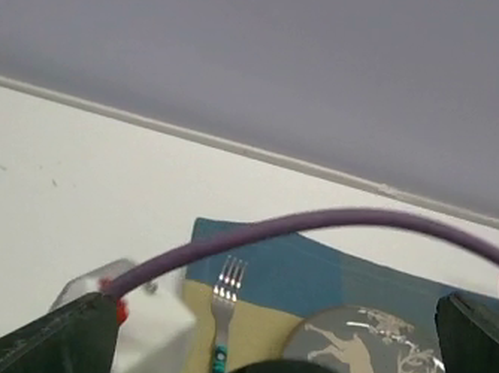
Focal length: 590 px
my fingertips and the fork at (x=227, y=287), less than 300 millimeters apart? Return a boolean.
False
